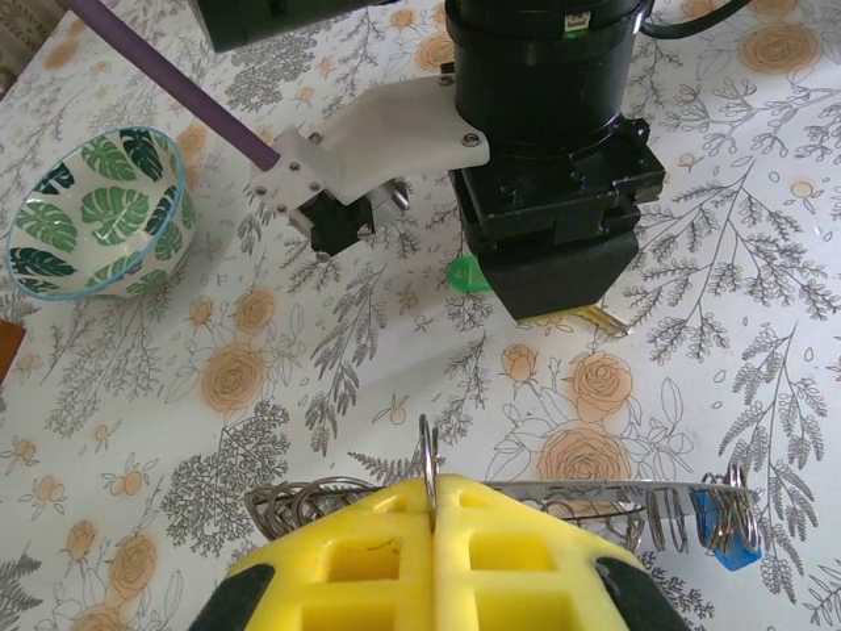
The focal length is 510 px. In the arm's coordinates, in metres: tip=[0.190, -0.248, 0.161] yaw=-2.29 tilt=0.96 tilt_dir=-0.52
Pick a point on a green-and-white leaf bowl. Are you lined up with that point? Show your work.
Green-and-white leaf bowl: at (103, 226)
Going straight down, the gripper lands at: (527, 547)
Offset right in the image ~ -0.266 m
Offset up in the image ~ 0.205 m
Image right, in the arm's axes = (cos(yaw), sin(yaw)) = (cos(-2.29), sin(-2.29)) = (-0.659, -0.752)
Image up, in the arm's axes = (-sin(yaw), cos(yaw)) = (0.752, -0.659)
Move = offset right * image right + offset up * image up = -0.266 * (-0.659, -0.752) + 0.205 * (0.752, -0.659) = (0.329, 0.065) m
New position = tip + move = (0.190, -0.248) + (0.329, 0.065) = (0.519, -0.183) m
Length of the move = sqrt(0.329**2 + 0.065**2) = 0.335 m
Lined up (within 0.02 m)? 0.335 >= 0.02, so no
